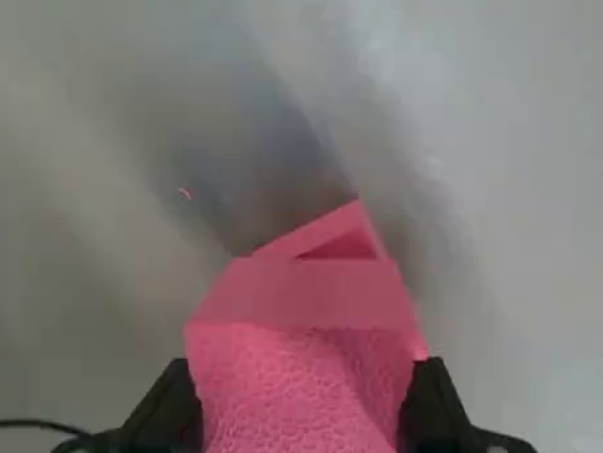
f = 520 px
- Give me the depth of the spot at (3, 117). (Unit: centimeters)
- 25.5 centimeters
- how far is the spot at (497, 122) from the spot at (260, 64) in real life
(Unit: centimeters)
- 11.4 centimeters
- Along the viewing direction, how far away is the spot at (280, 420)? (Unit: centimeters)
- 12.9 centimeters
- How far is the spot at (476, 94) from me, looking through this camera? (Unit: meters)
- 0.232 meters
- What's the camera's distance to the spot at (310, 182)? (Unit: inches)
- 9.8 inches
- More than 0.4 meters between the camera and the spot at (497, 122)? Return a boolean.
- false
